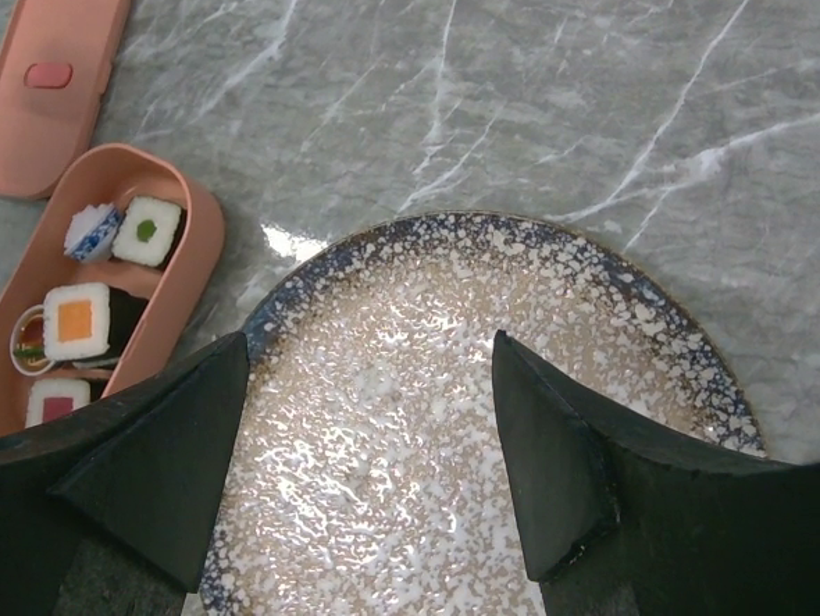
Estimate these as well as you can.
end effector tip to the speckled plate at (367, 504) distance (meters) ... 0.16
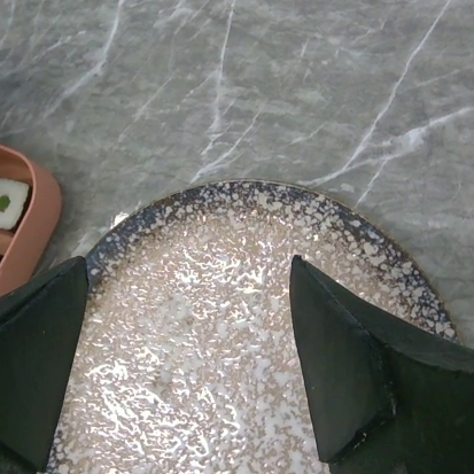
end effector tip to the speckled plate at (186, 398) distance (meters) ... 0.17
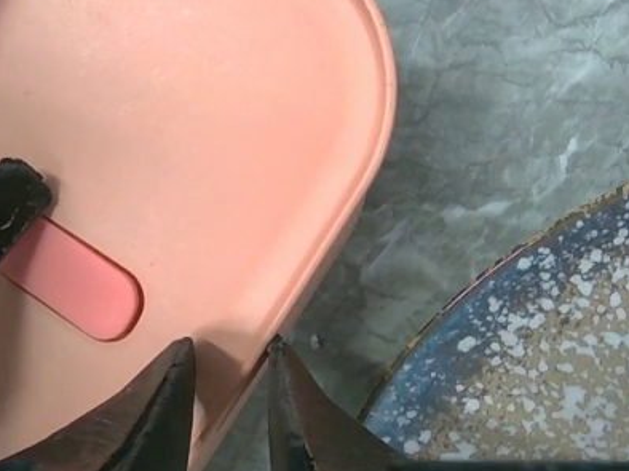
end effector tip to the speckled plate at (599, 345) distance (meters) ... 0.10
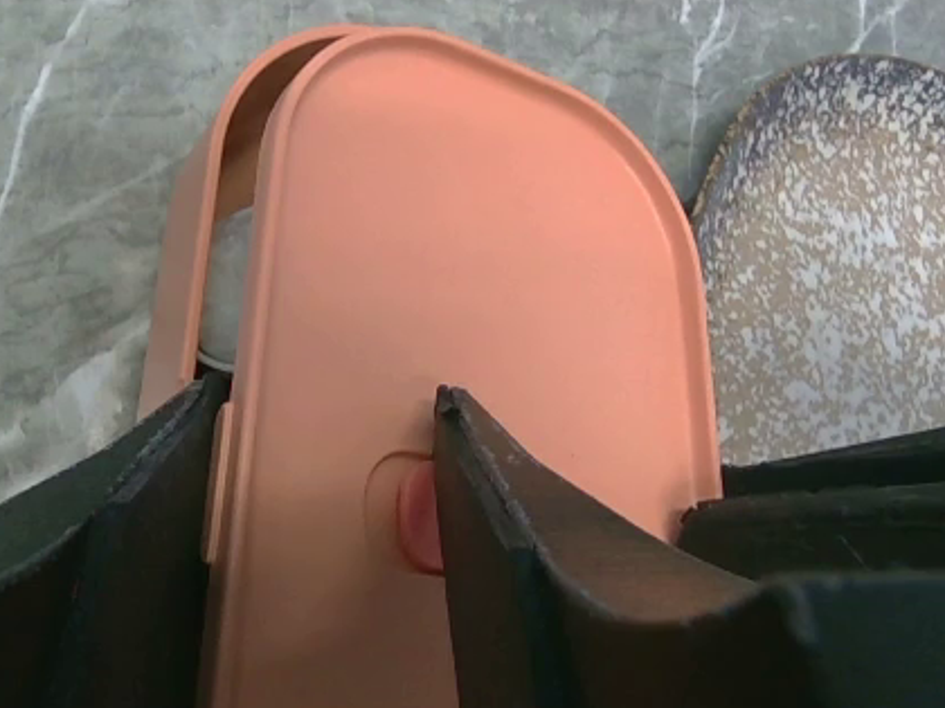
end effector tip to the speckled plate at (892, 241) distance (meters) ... 0.26
